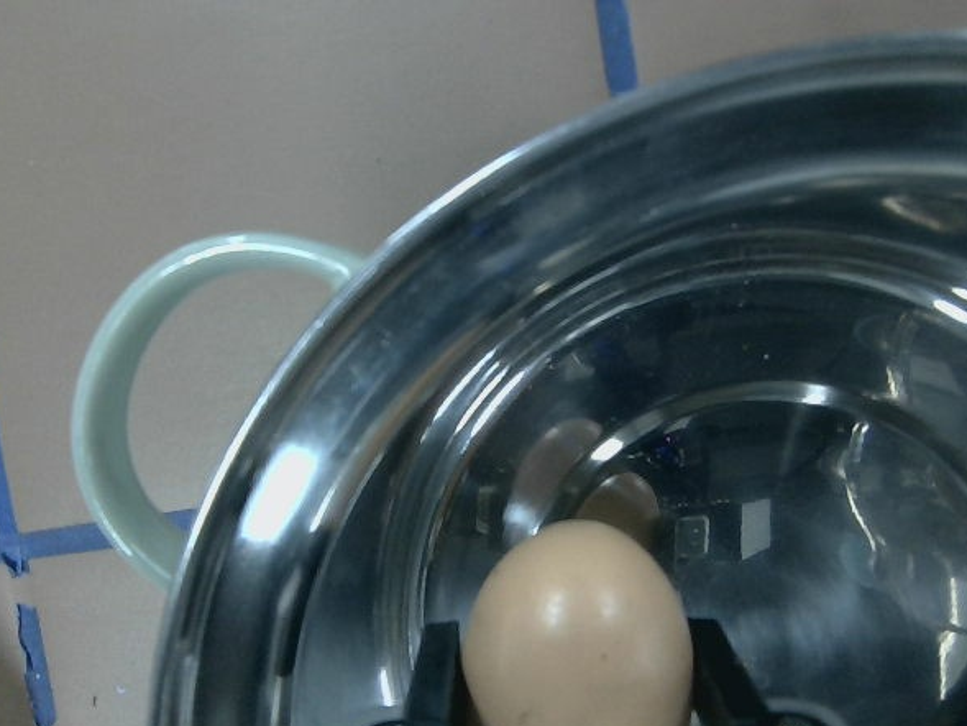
1. The egg at pixel (577,644) closer than 7.7 centimeters to the fingertips?
Yep.
